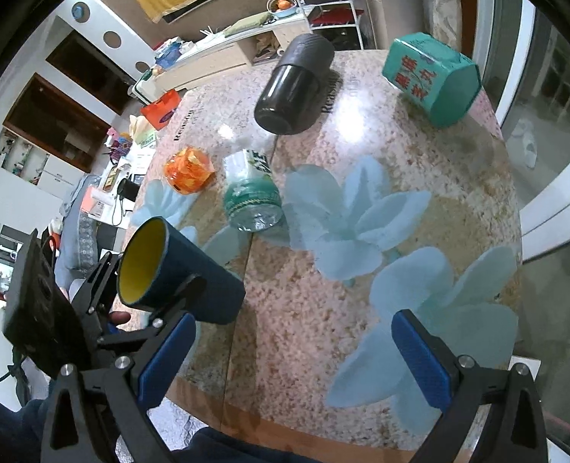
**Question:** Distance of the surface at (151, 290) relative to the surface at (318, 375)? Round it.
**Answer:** Best guess: 18 cm.

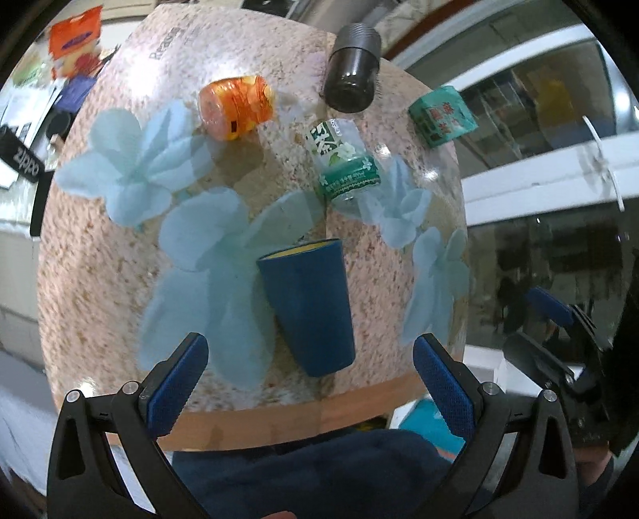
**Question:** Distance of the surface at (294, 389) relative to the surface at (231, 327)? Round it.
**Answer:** Best guess: 10 cm.

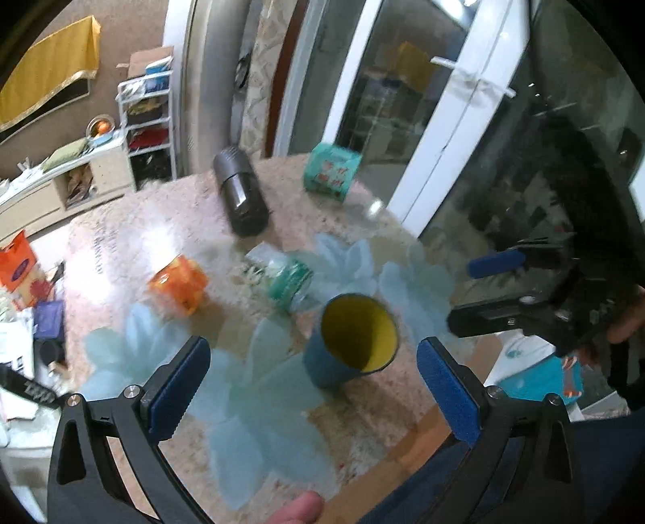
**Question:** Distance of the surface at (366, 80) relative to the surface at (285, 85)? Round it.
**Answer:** Best guess: 63 cm.

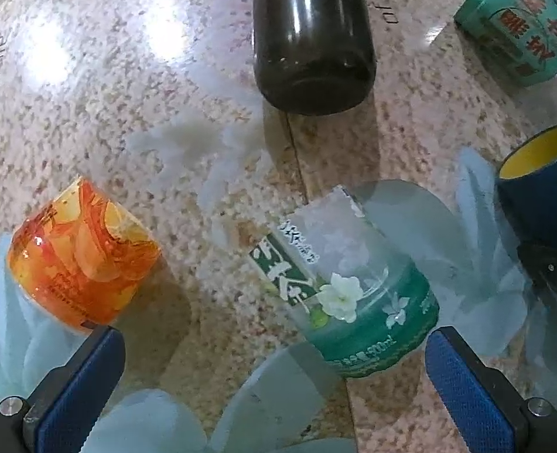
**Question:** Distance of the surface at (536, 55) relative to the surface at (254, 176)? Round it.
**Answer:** Best guess: 23 cm.

